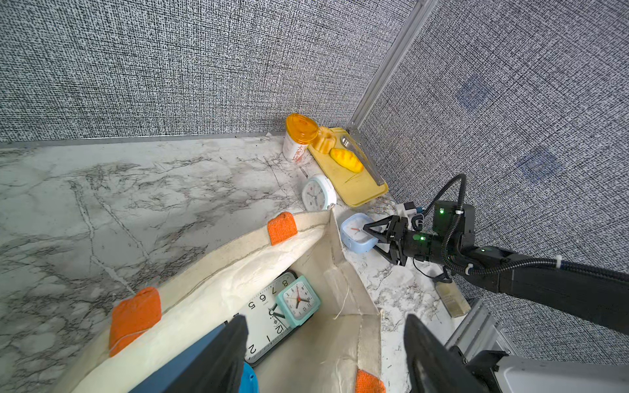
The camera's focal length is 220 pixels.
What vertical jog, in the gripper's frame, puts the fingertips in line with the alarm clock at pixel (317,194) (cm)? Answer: 14.2 cm down.
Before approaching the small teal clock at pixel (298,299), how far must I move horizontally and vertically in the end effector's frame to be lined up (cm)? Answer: 4.1 cm to the left, 23.1 cm down.
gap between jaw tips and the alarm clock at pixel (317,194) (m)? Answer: 0.445 m.
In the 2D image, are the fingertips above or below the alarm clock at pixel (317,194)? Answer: Below.
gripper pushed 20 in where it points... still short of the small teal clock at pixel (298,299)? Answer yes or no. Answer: No.
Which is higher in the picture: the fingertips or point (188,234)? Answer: Point (188,234).
